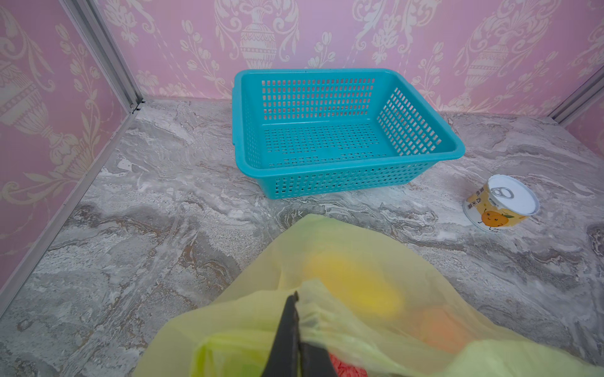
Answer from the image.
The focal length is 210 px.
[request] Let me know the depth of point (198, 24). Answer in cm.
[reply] 44.2 centimetres
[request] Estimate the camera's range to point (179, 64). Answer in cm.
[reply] 49.9 centimetres
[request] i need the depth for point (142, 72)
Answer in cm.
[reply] 50.8 centimetres
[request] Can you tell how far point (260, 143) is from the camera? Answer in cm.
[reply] 44.7 centimetres
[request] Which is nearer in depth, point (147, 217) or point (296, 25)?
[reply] point (147, 217)
